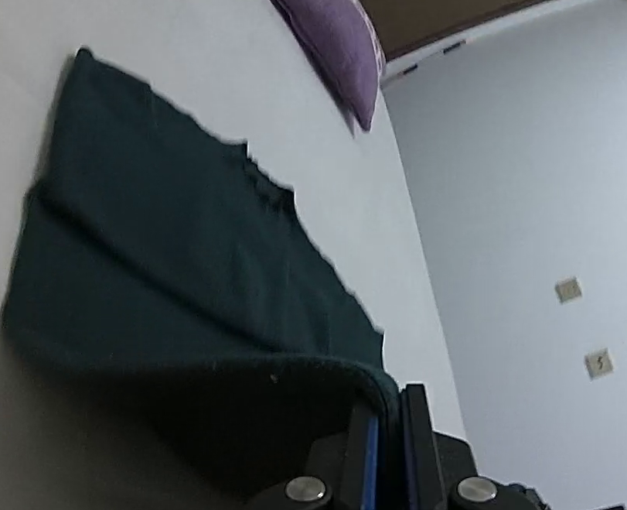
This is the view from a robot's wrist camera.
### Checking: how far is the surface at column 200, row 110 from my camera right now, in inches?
19.0

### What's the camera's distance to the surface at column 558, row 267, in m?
1.656

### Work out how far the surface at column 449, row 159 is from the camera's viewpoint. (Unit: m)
2.261

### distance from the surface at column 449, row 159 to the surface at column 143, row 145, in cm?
210.7

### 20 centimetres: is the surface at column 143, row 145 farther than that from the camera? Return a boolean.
true

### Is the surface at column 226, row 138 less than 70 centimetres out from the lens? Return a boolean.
true

